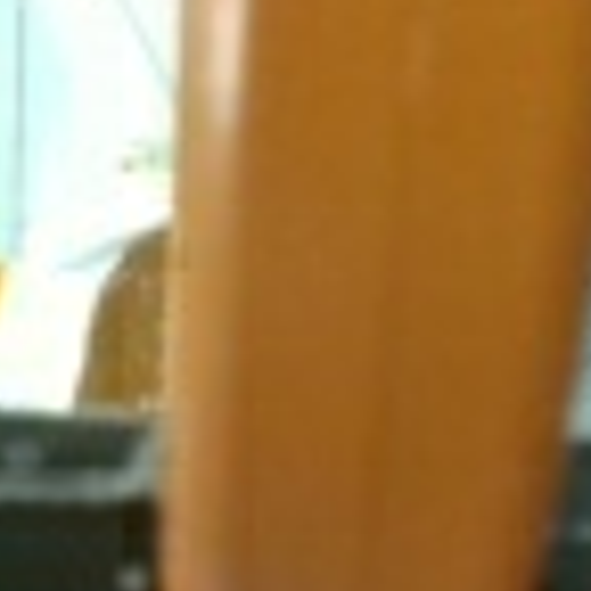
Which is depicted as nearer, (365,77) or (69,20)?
(365,77)

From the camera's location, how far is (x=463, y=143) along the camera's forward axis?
0.045m

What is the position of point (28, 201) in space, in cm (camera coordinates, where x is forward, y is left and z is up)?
(27.1, 5.8, 2.1)

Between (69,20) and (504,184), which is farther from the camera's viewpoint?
(69,20)

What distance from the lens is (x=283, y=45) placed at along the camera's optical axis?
0.043m

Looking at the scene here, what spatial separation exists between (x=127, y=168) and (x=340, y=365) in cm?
15.9

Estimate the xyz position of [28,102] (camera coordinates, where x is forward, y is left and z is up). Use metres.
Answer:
(0.263, 0.056, 0.041)

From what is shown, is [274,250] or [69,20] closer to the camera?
[274,250]

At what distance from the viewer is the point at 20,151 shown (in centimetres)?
26.6

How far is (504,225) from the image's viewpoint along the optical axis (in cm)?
4.7

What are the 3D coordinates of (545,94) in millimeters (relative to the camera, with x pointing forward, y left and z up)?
(45, -9, 7)

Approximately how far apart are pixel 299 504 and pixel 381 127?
16mm

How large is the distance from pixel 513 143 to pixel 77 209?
212mm

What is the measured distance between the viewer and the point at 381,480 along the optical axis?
0.051 meters

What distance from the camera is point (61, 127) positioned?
0.871ft

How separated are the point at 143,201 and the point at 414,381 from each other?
0.581ft

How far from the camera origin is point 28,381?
0.303m

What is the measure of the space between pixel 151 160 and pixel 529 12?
0.526 feet

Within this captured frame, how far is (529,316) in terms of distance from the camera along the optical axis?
0.049 m

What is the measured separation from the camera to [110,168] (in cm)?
24.6
